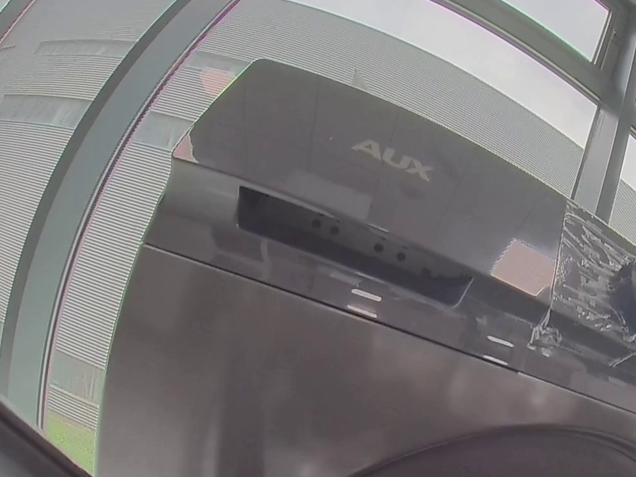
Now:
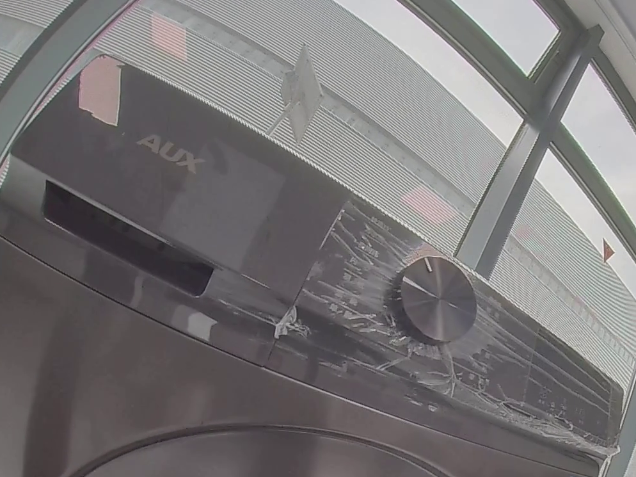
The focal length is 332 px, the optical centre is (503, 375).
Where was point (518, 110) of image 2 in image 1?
[590, 97]
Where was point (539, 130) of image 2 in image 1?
[617, 114]
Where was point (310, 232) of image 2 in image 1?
[547, 238]
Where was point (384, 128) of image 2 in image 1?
[469, 136]
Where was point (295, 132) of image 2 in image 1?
hidden
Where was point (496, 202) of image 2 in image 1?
[590, 193]
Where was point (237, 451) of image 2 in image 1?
[490, 459]
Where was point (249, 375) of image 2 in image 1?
[506, 383]
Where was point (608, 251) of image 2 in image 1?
out of view
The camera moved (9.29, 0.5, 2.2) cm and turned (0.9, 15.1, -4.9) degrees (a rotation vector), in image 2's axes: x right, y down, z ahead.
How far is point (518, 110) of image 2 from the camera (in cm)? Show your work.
In image 1: (590, 97)
Lens distortion: too large to triangulate
Estimated depth ~ 118.9 cm
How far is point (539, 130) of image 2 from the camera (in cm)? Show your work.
In image 1: (617, 114)
Lens distortion: too large to triangulate
Estimated depth ~ 112.0 cm
